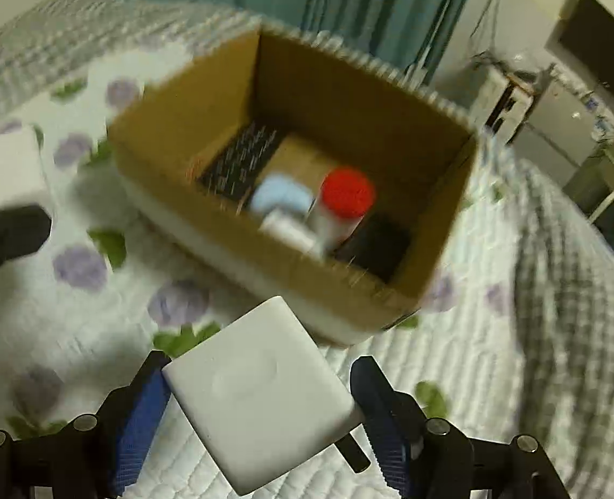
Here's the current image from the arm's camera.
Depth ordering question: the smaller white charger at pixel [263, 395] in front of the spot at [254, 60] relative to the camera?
Yep
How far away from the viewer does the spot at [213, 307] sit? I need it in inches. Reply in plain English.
The camera is separated from the spot at [213, 307] by 9.6 inches.
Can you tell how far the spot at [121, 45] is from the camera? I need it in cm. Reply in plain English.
The estimated depth of the spot at [121, 45] from the camera is 35.5 centimetres.
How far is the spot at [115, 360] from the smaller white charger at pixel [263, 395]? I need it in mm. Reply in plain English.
Taking depth into account, the spot at [115, 360] and the smaller white charger at pixel [263, 395] are 157 millimetres apart.
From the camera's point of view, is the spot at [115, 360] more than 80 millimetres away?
Yep
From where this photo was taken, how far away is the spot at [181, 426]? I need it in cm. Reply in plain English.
The estimated depth of the spot at [181, 426] from the camera is 18.4 centimetres.
